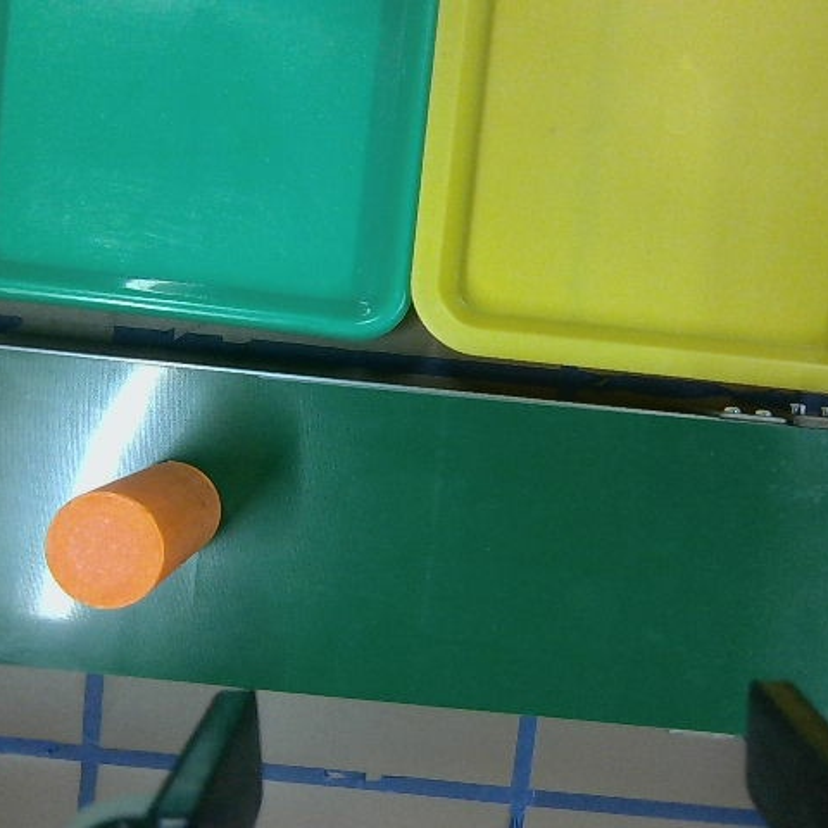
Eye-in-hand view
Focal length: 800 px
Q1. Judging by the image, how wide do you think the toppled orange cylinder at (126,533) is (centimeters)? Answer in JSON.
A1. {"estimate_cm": 4.2}

